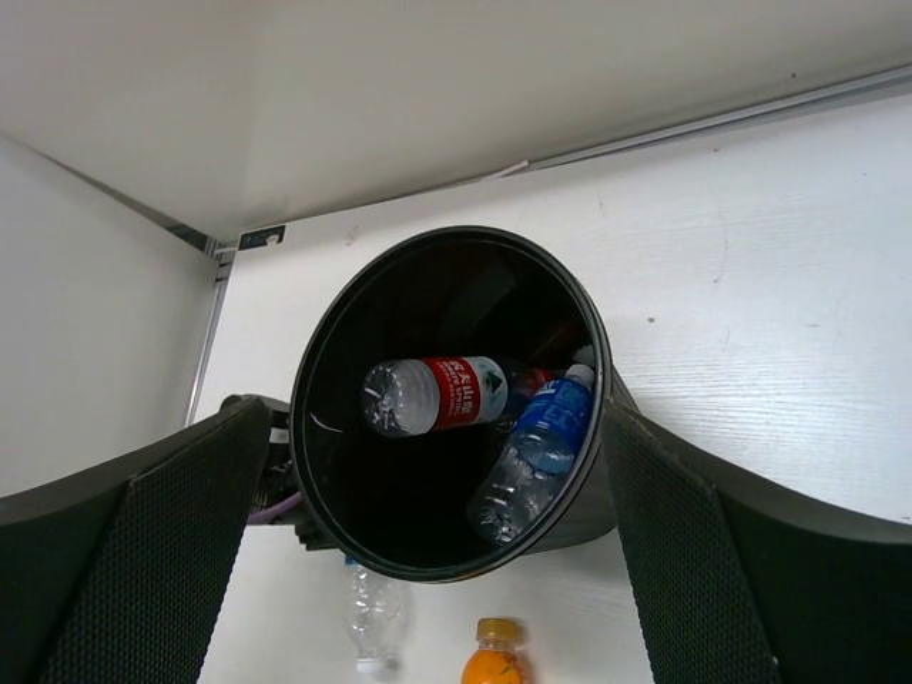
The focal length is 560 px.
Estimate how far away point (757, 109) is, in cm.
60.5
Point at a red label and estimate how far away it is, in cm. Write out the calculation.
Position in the image: (458, 381)
Edge pixels: (449, 358), (458, 425)
Size in pixels = √((458 - 449)² + (425 - 358)²) = 68 px
Actual size ≈ 5.7 cm
Depth = focal length × actual size / size in pixels = 560 × 5.7 / 68 = 46.9 cm
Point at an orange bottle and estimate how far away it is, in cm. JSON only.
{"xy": [495, 663], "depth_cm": 50.2}
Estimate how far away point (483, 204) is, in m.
0.743
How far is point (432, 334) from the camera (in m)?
0.500
